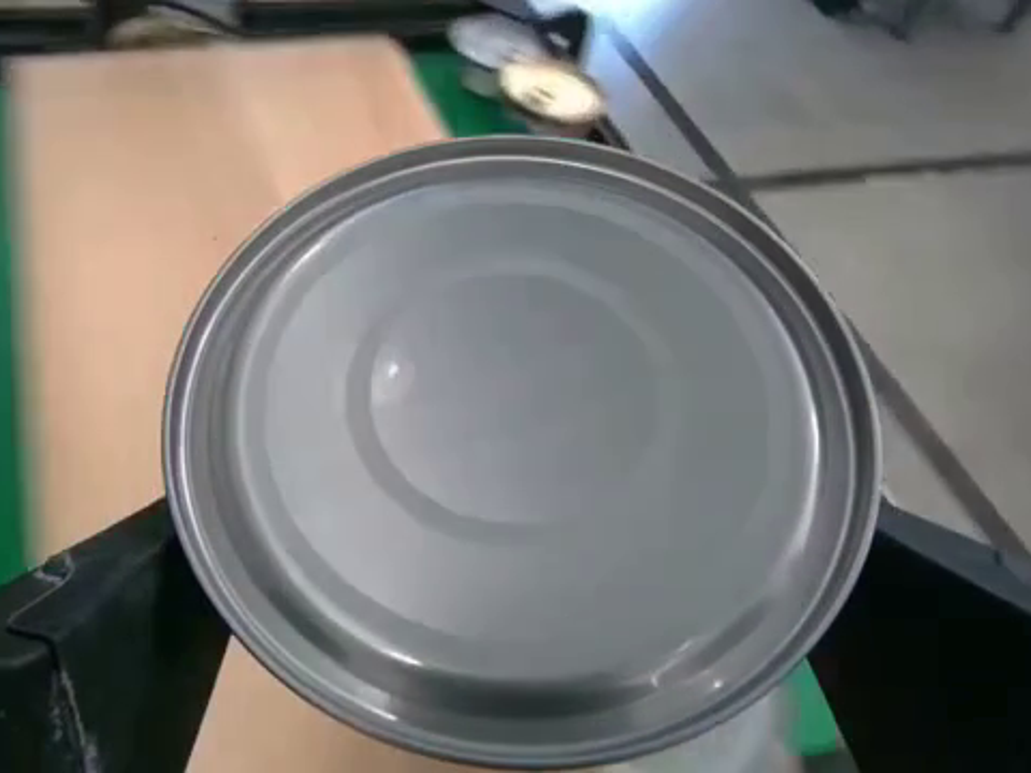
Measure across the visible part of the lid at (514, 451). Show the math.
Real span ≈ 8.2 cm
Opposite edges: (166, 451), (875, 451)
Span in pixels = 875 - 166 = 709 px
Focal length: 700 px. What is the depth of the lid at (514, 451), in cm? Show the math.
Depth = focal length × real span / span in pixels = 700 × 8.2 / 709 = 8.1 cm
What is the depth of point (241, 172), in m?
0.316
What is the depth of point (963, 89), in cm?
256.9
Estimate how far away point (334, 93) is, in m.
0.359
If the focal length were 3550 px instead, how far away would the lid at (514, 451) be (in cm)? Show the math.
Depth = focal length × real span / span in pixels = 3550 × 8.2 / 709 = 41.1 cm
